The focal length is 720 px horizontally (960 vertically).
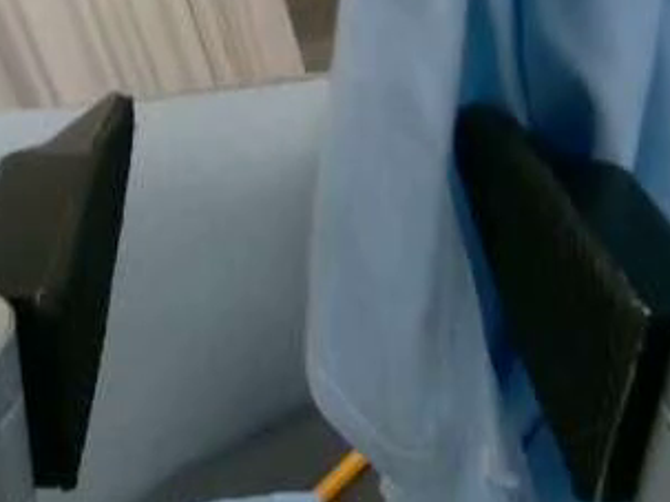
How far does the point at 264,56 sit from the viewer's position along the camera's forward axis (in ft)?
3.136

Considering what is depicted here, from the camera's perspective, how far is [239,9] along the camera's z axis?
911 mm

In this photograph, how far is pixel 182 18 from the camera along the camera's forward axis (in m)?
0.884

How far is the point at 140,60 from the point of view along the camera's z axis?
885 millimetres
